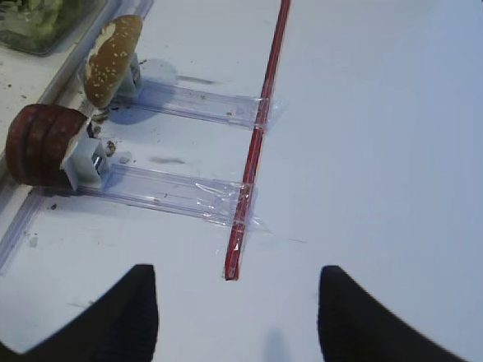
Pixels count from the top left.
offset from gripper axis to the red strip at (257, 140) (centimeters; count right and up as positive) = [1.9, -2.6]
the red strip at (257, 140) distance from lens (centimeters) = 37.9
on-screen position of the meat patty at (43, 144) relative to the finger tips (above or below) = above
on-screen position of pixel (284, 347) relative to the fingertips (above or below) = below
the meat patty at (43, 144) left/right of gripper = left
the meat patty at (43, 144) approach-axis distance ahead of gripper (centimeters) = 18.3
